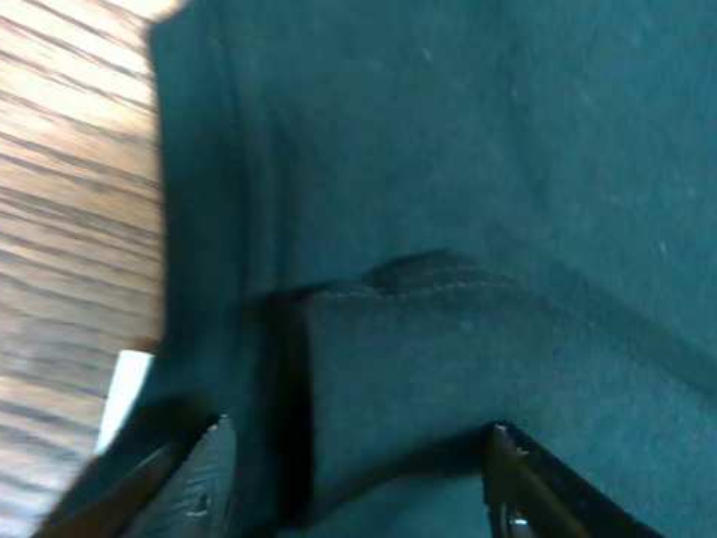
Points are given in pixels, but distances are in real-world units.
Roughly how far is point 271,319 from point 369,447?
0.038 metres

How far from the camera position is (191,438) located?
0.262 feet

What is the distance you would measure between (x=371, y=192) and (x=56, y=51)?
79 millimetres

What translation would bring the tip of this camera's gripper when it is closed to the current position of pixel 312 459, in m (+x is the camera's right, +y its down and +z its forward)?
(-0.011, 0.011, 0.018)

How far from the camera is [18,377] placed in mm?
108

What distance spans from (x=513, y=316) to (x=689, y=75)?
0.296 ft

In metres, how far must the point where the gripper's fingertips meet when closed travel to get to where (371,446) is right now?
0.021

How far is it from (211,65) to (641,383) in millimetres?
145

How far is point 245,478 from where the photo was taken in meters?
0.117

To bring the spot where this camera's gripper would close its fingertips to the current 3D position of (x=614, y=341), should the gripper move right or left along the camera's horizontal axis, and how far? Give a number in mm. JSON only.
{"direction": "right", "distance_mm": 73}

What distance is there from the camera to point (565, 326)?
0.433 ft

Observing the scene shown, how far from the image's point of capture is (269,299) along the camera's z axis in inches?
4.62

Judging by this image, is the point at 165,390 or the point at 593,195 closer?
the point at 165,390

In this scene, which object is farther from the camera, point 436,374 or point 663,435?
point 663,435

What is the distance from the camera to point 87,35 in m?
0.112

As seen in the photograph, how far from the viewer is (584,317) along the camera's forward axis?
0.137 metres

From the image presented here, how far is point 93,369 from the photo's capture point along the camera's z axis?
11.2 centimetres

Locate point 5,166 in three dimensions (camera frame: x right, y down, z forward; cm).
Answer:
(-7.9, -2.3, 10.8)

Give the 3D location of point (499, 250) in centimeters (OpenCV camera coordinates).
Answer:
(3.8, -0.5, 13.1)

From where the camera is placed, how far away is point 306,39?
0.383 ft

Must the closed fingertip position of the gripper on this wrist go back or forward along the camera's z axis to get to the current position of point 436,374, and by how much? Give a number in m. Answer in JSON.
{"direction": "forward", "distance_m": 0.022}

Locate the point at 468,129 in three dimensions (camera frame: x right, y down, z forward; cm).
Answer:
(2.9, -3.6, 12.6)

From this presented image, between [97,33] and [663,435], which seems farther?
[663,435]

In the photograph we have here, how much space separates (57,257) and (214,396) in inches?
1.88

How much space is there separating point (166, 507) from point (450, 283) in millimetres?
83
